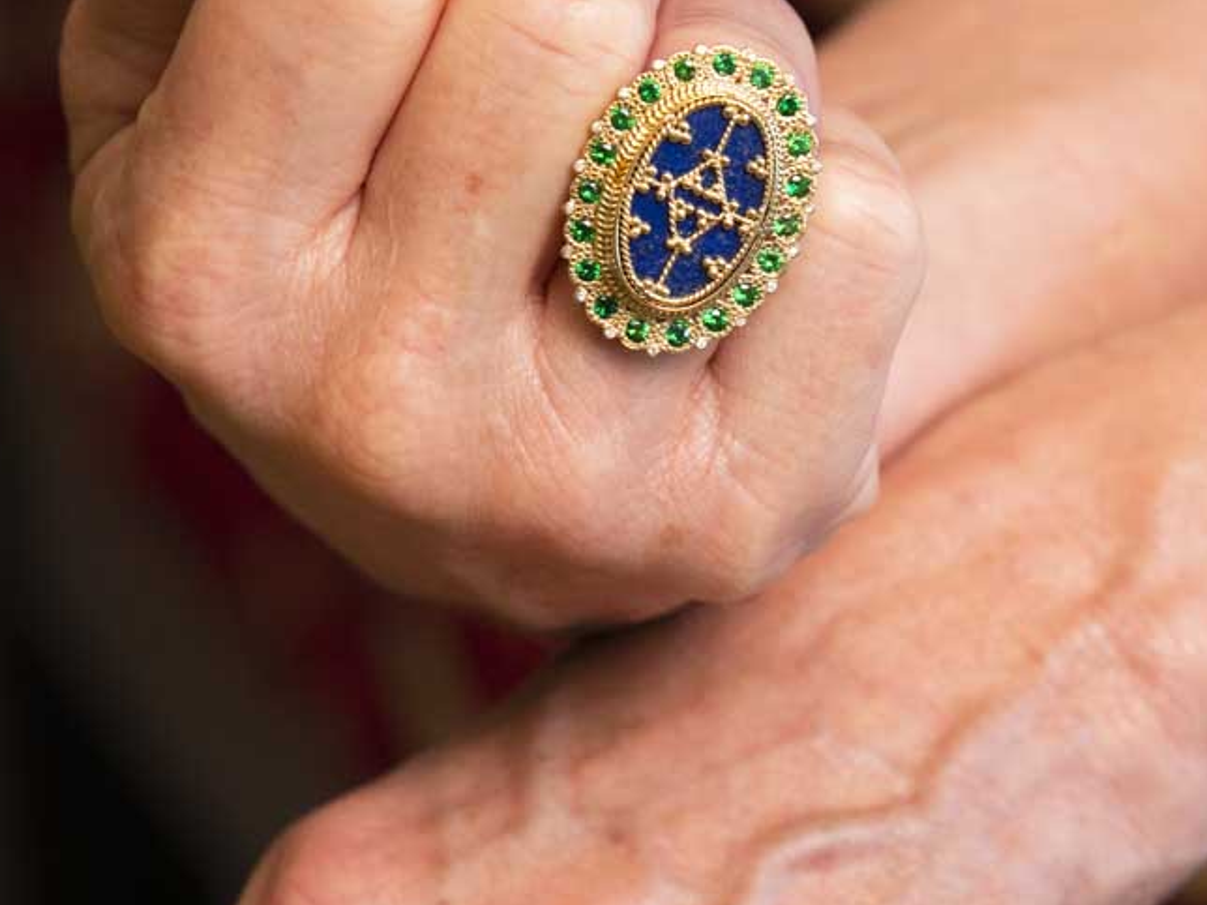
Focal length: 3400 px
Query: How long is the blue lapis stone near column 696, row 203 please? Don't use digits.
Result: Nineteen millimetres
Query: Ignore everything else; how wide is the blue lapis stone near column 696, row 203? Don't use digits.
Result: Twelve millimetres
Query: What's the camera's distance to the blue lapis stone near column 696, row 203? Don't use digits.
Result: Three hundred twenty-one millimetres
